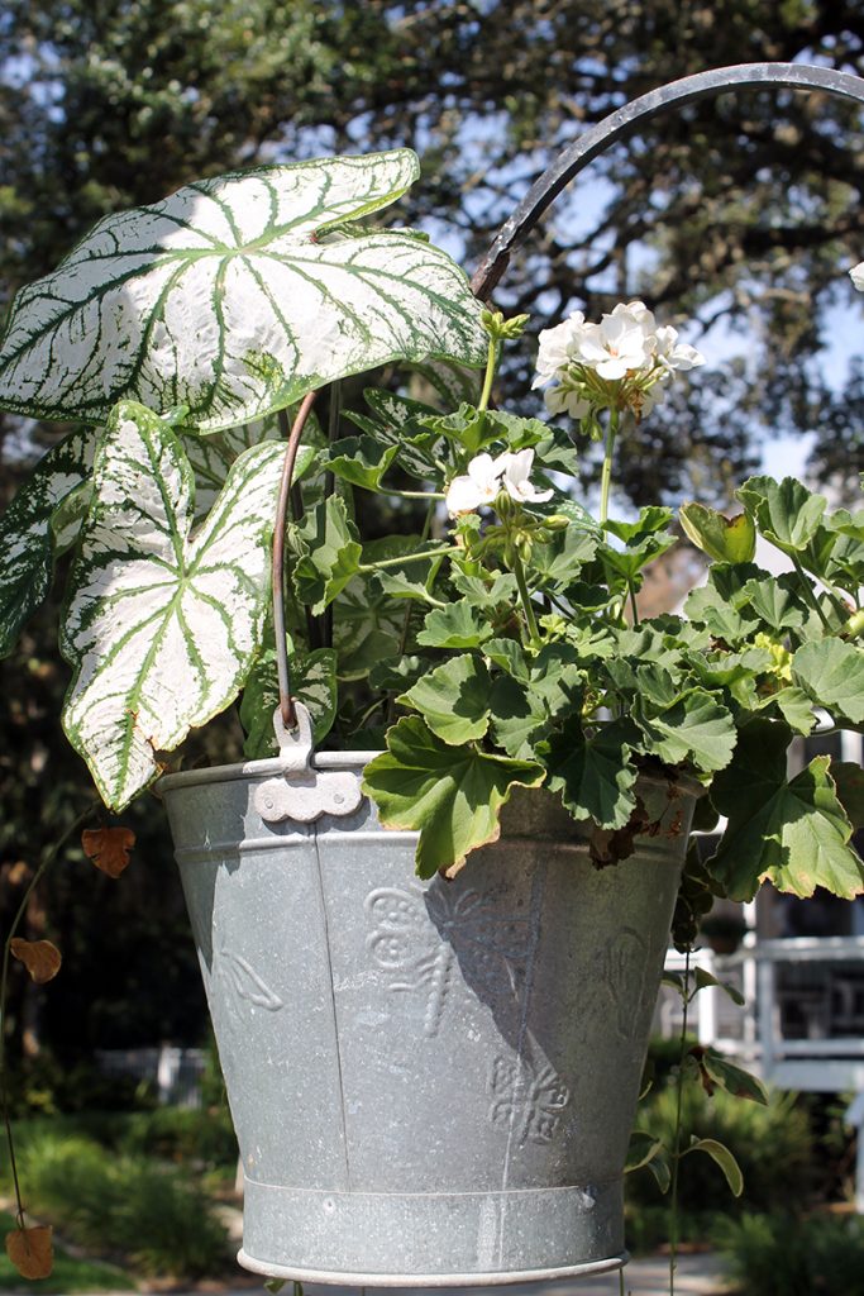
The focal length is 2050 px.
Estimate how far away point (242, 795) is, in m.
1.031
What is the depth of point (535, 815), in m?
1.006
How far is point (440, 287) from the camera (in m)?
1.128
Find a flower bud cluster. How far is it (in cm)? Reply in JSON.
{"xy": [610, 362], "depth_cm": 112.0}
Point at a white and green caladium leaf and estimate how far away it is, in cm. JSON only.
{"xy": [162, 600], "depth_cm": 106.3}
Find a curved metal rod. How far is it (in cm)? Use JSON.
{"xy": [281, 565], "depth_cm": 103.0}
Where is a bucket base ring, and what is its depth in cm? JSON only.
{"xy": [432, 1280], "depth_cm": 96.9}
